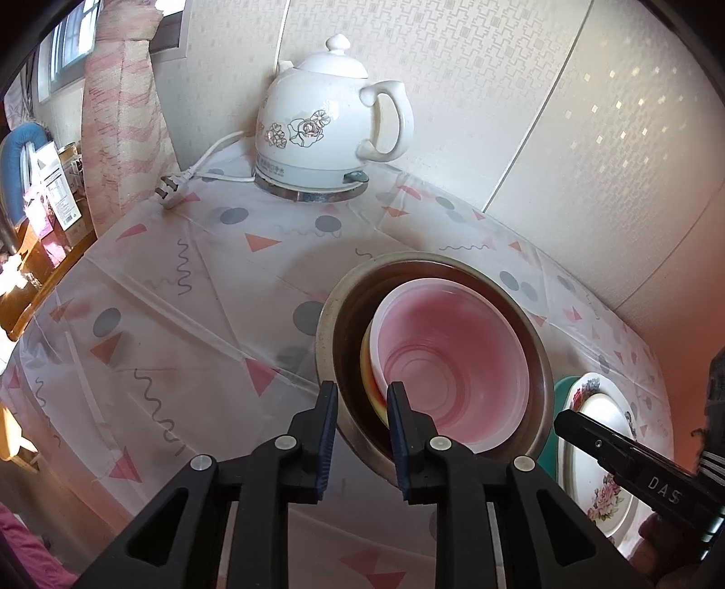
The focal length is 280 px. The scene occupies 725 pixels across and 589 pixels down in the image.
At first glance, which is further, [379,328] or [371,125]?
[371,125]

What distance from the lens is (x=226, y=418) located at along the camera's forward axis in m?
0.154

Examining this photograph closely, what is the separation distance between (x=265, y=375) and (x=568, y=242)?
0.501 metres

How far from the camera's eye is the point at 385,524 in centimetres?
14.1

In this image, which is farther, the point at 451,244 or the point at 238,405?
the point at 451,244

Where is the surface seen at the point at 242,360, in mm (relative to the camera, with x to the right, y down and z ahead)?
(-82, 31, 179)

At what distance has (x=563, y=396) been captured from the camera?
0.663ft

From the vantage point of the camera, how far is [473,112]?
28.6 cm

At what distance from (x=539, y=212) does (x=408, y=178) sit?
222 millimetres

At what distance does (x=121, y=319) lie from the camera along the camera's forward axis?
0.540 feet

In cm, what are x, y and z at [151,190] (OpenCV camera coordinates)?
(-35.3, -21.3, 33.3)

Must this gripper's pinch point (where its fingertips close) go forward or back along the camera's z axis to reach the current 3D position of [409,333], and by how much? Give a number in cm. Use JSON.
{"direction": "forward", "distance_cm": 7.0}

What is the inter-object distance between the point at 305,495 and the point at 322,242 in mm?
232

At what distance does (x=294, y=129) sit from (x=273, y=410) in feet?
0.833

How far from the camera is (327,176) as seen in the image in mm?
275

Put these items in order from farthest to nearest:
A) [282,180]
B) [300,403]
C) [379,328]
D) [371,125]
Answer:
[282,180]
[371,125]
[300,403]
[379,328]

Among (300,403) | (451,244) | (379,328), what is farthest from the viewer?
(451,244)

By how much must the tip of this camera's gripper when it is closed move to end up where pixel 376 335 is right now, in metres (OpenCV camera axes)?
(0.009, -0.024, 0.018)

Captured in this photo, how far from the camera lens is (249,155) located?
0.337 m

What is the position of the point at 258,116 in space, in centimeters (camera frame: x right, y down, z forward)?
(-11.7, -22.9, 24.1)

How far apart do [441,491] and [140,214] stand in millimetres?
363

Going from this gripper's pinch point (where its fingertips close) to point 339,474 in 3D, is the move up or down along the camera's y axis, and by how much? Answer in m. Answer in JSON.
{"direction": "down", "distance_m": 0.064}

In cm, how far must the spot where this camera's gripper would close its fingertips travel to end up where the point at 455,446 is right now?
6.3

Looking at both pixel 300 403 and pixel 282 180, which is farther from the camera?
pixel 282 180

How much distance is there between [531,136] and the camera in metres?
0.277

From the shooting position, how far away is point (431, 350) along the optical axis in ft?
0.689

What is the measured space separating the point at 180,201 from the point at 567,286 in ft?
1.822
